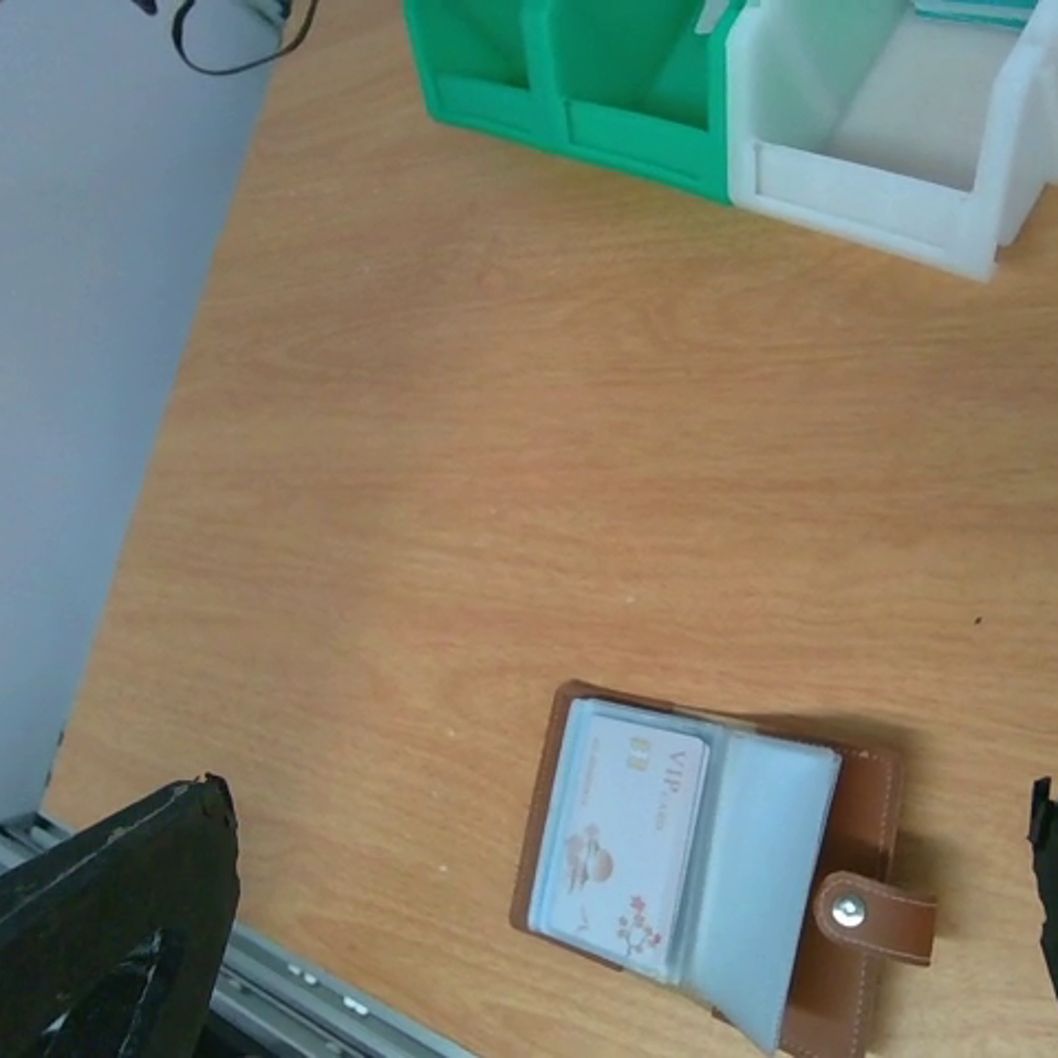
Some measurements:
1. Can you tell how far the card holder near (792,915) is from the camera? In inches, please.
10.7 in.
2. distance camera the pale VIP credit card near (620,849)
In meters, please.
0.340 m.
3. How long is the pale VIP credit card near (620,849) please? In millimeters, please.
89 mm.
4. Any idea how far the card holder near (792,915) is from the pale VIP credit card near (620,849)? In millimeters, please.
87 mm.
